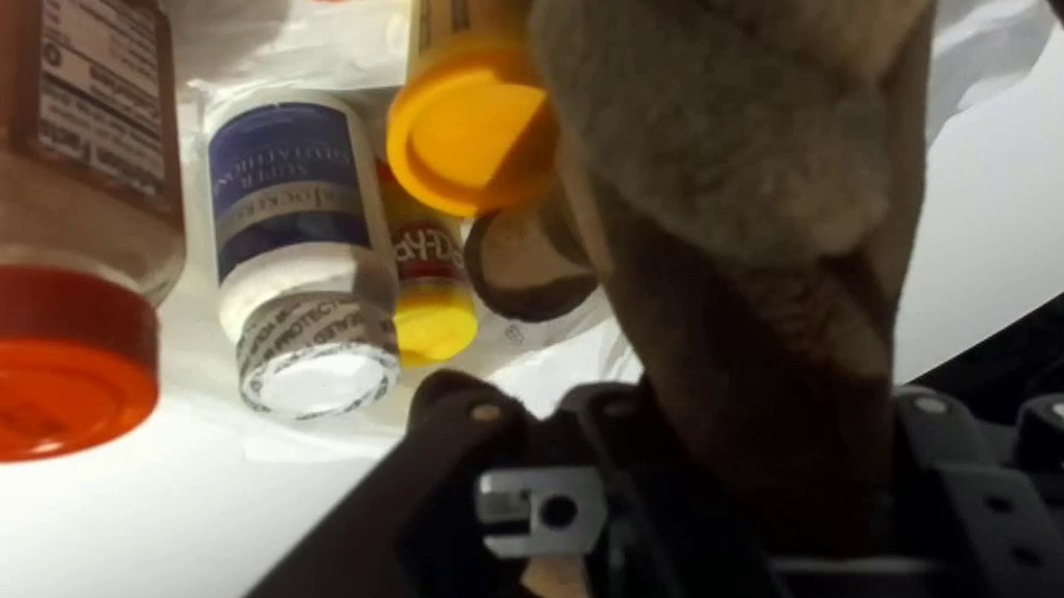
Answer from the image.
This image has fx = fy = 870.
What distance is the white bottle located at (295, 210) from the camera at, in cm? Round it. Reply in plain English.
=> The distance from the camera to the white bottle located at (295, 210) is 22 centimeters.
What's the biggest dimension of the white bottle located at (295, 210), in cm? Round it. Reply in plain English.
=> The length of the white bottle located at (295, 210) is about 9 centimeters.
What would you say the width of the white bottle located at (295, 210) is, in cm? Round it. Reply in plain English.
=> The true width of the white bottle located at (295, 210) is 4 centimeters.
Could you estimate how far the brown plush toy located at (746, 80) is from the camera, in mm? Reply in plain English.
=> The brown plush toy located at (746, 80) lies at roughly 103 millimeters from the camera.
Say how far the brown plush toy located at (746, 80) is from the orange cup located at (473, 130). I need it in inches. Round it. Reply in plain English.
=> The vector from the brown plush toy located at (746, 80) to the orange cup located at (473, 130) has a length of 4 inches.
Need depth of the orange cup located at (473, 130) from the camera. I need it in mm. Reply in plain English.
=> The depth of the orange cup located at (473, 130) is 199 millimeters.
